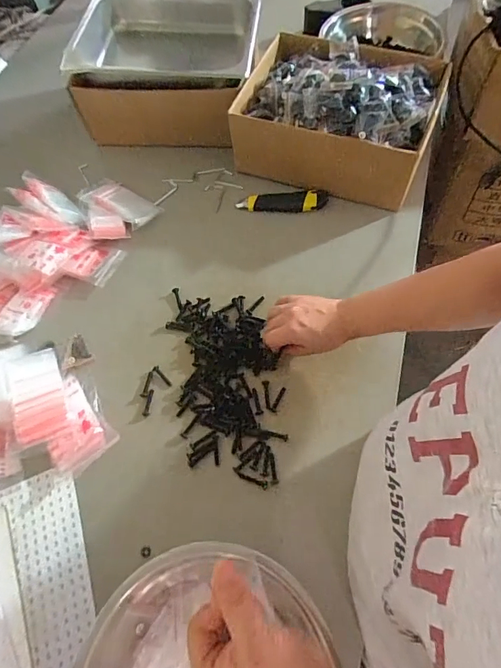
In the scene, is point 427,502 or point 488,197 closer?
point 427,502

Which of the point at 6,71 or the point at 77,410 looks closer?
the point at 77,410

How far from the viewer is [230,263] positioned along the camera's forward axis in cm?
69.8

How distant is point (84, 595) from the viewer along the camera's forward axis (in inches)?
20.45

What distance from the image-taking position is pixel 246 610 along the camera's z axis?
0.318 meters

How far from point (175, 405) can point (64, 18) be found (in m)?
1.150

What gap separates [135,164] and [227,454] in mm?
612

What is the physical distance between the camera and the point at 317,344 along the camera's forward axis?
1.811 ft

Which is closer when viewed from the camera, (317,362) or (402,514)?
(402,514)

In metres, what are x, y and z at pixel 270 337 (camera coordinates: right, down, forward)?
(0.027, 0.003, 0.565)

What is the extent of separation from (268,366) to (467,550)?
386mm

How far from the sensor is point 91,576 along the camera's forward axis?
52.6cm

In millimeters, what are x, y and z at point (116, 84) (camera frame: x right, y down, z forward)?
(-232, -436, 708)

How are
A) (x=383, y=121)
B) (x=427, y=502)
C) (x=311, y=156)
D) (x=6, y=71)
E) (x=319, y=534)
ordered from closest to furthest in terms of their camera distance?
1. (x=427, y=502)
2. (x=319, y=534)
3. (x=383, y=121)
4. (x=311, y=156)
5. (x=6, y=71)

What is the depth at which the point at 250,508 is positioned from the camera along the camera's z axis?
53.5cm

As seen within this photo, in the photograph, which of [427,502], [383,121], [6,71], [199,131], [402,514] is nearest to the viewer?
[427,502]

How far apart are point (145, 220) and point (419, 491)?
0.606 metres

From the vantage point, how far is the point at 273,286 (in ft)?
2.172

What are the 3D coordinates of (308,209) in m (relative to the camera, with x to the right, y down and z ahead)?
(0.102, -0.219, 0.717)

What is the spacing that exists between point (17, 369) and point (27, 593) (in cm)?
27.5

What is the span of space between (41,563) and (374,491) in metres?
0.412

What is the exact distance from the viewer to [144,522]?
53.6cm

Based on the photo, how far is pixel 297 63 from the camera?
719mm
